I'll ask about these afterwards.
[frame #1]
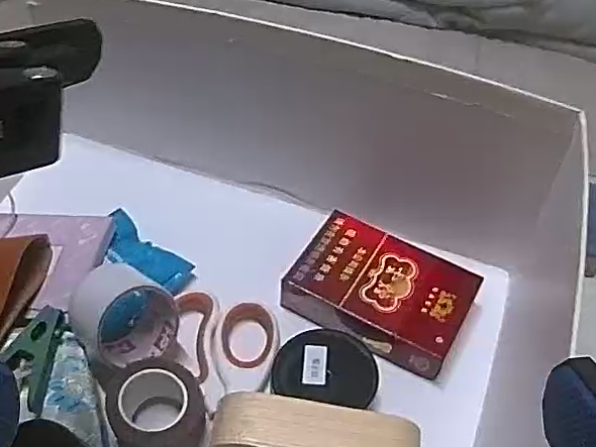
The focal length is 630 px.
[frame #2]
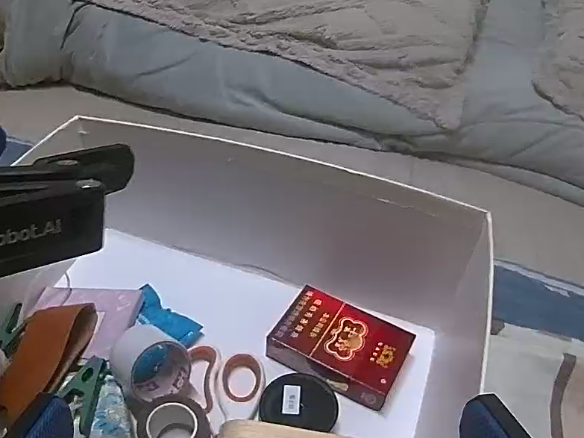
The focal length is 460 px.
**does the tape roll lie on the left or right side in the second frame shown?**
left

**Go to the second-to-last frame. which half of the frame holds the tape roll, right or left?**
left

